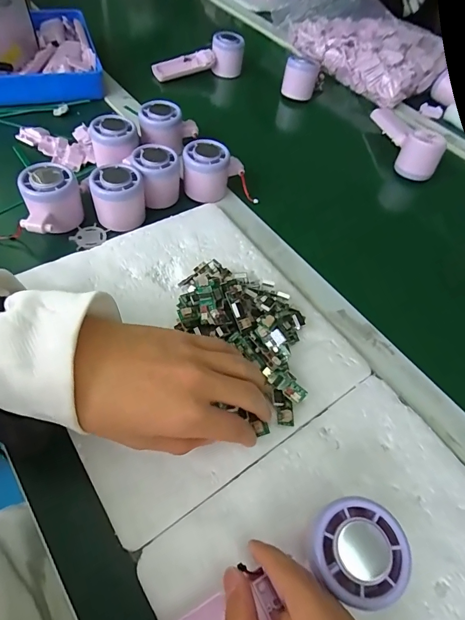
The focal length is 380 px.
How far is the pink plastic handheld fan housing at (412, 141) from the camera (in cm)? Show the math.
Edges: (370, 115), (444, 153)
Actual span ≈ 13.0 cm
Span in the image = √((444 − 370)² + (153 − 115)²) = 83 px
Depth = focal length × actual span ÷ span in the image = 380 × 13.0 ÷ 83 = 59.5 cm
